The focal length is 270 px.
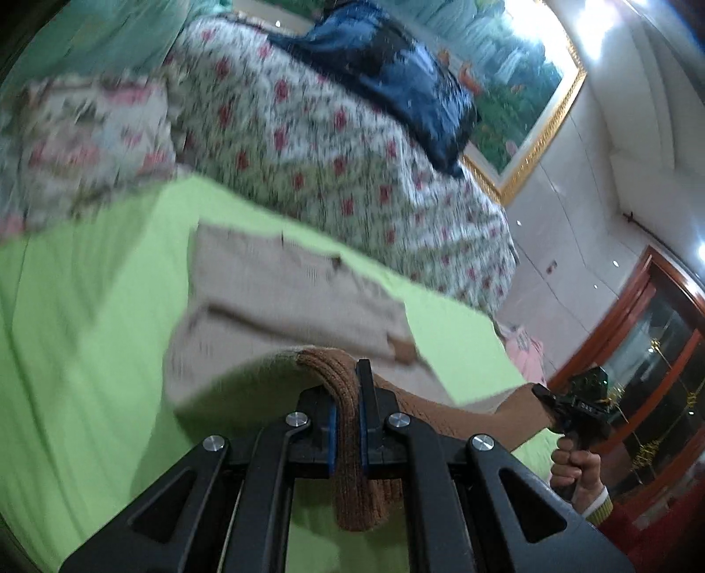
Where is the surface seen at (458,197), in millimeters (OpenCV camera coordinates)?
(354, -311, 770)

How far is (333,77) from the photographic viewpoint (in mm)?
457

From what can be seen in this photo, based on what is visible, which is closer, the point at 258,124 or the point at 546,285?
the point at 258,124

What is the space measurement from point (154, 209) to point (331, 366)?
0.443m

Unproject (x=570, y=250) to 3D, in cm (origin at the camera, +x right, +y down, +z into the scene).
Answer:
(141.3, -29.0, 126.4)

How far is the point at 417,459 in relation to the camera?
0.193 ft

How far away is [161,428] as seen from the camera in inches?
7.03

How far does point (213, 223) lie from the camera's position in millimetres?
426

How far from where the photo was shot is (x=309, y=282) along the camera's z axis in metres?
0.497

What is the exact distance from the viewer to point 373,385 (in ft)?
0.319

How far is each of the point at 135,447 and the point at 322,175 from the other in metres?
0.597

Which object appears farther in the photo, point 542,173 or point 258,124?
point 542,173

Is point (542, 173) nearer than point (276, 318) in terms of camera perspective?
No

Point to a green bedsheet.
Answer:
[88,309]

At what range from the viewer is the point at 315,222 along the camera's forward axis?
0.657m

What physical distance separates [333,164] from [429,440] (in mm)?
600

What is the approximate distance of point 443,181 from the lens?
71.5cm

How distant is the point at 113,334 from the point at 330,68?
0.626 meters
